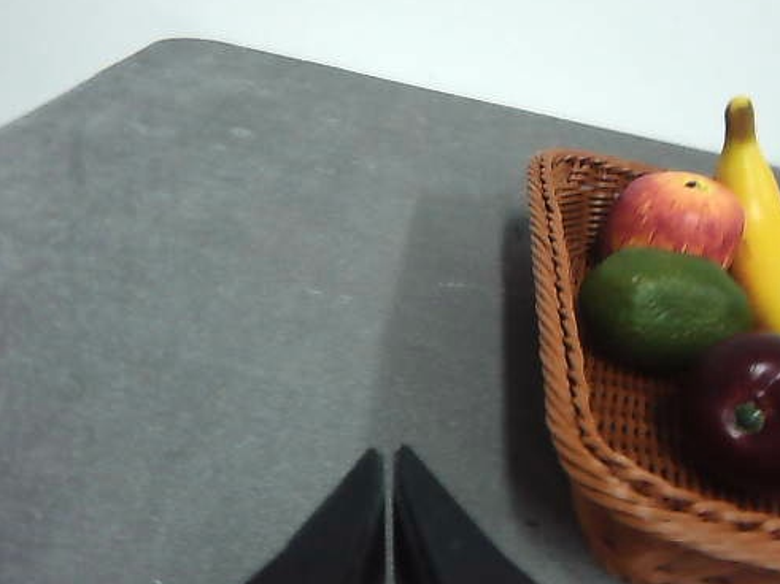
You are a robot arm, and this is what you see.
Q: lateral offset of the green fruit at (655, 307) from the end effector's fingertips.
For the green fruit at (655, 307): 4.6 inches to the right.
how far is the green fruit at (655, 307) in front of gripper along the direction its pointing
Roughly 7.5 inches ahead of the tips.
